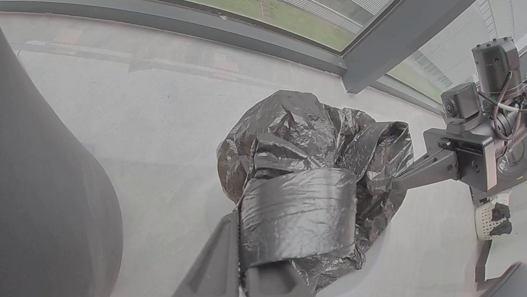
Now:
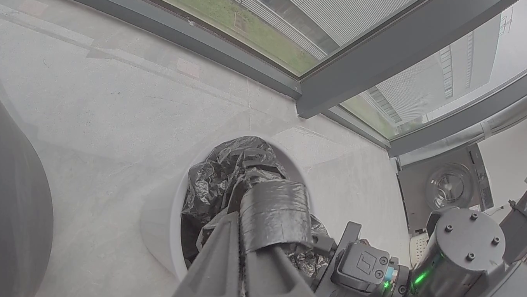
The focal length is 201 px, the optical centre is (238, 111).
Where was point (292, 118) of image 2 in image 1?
[341, 95]
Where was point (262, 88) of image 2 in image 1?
[306, 69]
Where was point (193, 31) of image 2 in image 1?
[228, 26]
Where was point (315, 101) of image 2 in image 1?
[361, 74]
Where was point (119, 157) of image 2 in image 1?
[178, 157]
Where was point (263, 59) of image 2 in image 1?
[301, 40]
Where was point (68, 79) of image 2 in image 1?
[118, 93]
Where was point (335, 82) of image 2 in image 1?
[379, 51]
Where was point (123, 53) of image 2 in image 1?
[165, 59]
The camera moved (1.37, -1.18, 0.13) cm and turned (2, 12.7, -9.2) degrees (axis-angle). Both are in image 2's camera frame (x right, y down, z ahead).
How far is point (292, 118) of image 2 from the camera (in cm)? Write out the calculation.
Same point in image 1: (341, 95)
Lens distortion: too large to triangulate
Depth by eye ≈ 78.3 cm
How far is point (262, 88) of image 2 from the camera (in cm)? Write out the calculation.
Same point in image 1: (306, 69)
Lens distortion: small
Without the rotation = (306, 69) rotated by (-2, -12.7, 9.2) degrees = (264, 85)
Disparity in y = 85 − 88 = -3 px, too small to triangulate
Depth by eye ≈ 73.6 cm
